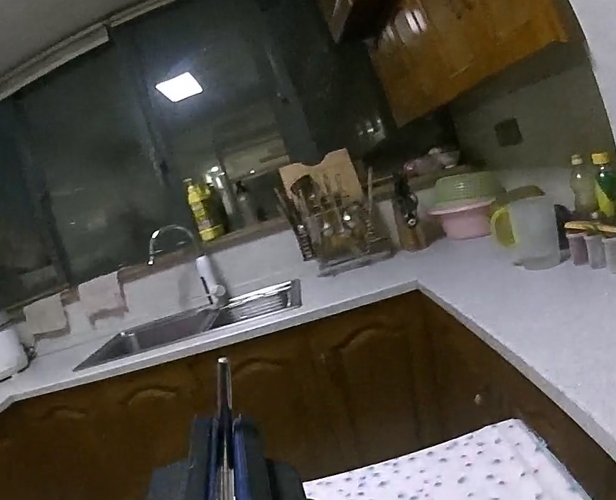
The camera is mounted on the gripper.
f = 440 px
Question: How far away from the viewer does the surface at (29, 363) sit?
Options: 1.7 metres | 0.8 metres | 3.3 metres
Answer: 1.7 metres

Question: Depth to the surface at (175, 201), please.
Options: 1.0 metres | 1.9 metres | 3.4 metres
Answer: 1.9 metres

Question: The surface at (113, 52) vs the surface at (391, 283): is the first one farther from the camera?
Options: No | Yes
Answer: Yes

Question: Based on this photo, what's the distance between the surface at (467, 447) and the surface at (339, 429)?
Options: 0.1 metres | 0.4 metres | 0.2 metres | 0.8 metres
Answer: 0.8 metres

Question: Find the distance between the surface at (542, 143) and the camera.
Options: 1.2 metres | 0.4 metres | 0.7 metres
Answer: 1.2 metres

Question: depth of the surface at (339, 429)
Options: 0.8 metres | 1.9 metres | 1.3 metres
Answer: 1.3 metres

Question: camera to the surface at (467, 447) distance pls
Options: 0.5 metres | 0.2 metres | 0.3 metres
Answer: 0.5 metres

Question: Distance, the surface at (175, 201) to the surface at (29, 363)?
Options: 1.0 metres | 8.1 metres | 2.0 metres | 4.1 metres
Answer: 1.0 metres

